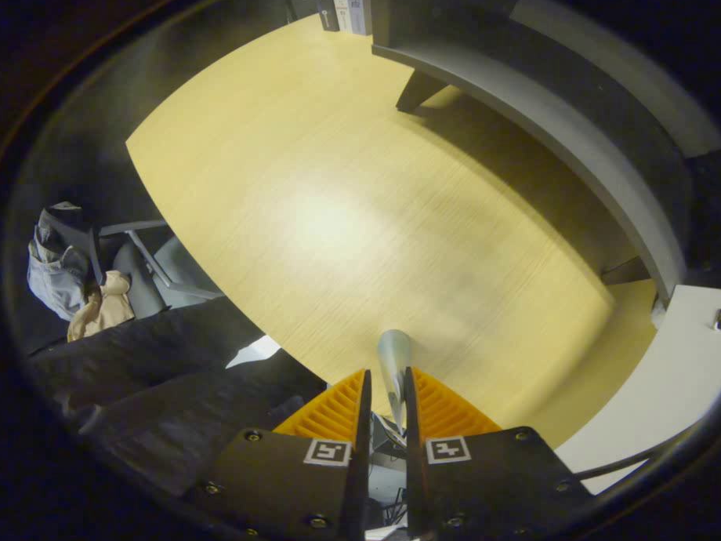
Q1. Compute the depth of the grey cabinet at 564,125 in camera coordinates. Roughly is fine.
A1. 10 centimetres.

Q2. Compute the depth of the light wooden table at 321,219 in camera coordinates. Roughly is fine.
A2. 24 centimetres.

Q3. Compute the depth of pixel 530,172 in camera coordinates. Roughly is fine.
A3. 21 centimetres.

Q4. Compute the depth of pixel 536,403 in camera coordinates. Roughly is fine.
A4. 21 centimetres.

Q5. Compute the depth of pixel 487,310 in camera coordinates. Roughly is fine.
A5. 22 centimetres.

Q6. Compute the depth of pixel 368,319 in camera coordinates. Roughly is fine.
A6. 23 centimetres.

